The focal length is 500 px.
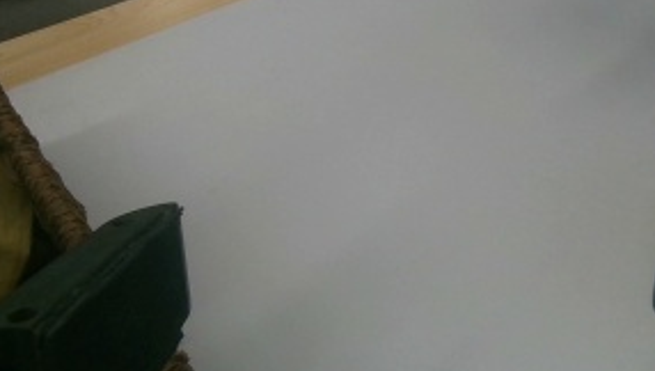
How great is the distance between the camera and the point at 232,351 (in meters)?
0.232

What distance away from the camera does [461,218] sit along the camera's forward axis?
28.0 centimetres

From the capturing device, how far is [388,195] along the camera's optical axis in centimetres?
29.2

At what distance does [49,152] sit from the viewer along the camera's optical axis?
31.8cm

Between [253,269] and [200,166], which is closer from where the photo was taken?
[253,269]

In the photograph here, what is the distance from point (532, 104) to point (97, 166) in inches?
11.46

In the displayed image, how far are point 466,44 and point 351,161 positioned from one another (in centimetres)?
16.2

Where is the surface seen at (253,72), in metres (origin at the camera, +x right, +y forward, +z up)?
(-0.053, 0.370, 0.083)

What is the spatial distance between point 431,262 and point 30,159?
18.5 centimetres

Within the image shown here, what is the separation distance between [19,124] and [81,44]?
0.290 metres

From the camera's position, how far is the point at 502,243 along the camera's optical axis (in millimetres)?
269

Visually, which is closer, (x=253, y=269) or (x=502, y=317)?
(x=502, y=317)

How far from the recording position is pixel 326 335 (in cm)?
23.6

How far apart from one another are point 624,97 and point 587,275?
17.1 centimetres

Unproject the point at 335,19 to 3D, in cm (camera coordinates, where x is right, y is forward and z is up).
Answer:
(0.8, 41.8, 13.9)

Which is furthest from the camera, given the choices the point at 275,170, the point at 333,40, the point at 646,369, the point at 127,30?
the point at 127,30

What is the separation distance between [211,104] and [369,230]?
148 millimetres

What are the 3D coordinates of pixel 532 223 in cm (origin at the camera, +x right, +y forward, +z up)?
(11.9, 27.8, -2.2)

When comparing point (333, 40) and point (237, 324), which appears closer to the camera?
point (237, 324)

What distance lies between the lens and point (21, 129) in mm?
168

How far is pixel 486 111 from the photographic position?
1.121 feet

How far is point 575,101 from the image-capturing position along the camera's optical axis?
348mm

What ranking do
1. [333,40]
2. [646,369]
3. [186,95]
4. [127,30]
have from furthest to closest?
[127,30] > [333,40] > [186,95] > [646,369]
